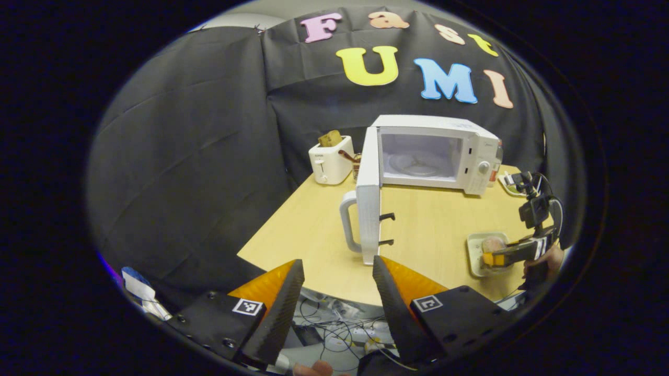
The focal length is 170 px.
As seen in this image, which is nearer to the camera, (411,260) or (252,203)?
(411,260)

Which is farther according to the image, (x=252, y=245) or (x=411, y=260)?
(x=252, y=245)

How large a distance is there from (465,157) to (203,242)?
3.805ft

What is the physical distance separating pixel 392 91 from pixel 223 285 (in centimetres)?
159.3

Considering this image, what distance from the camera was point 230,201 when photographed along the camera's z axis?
2.445 feet

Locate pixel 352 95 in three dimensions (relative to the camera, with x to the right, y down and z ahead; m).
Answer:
(0.102, -0.612, 0.805)

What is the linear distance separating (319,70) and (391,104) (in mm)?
478

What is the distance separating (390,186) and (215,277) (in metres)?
1.036

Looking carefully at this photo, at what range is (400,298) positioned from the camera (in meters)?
0.072

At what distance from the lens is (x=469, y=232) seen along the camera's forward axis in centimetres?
36.2

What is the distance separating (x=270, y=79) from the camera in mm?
775

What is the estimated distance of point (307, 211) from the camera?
0.574 metres

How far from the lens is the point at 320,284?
1.063ft

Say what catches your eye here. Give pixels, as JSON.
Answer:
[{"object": "white microwave oven", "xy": [434, 151]}]

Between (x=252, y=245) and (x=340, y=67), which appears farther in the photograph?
(x=340, y=67)

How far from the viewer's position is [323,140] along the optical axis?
0.682 m

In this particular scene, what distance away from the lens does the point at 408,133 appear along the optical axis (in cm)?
45.2

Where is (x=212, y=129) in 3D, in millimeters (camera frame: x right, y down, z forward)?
(-582, -334, 592)
